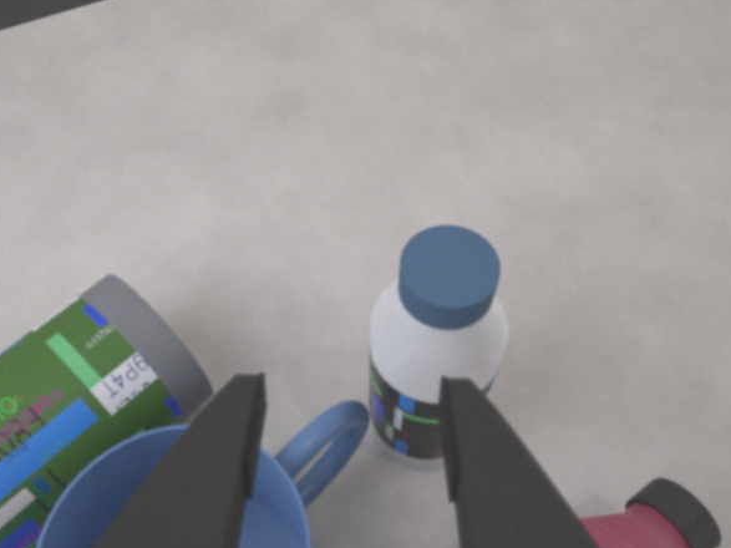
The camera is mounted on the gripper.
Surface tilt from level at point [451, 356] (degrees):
66 deg
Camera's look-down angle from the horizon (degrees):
56 deg
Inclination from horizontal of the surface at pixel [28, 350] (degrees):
21 deg
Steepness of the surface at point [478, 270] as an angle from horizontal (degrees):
0 deg
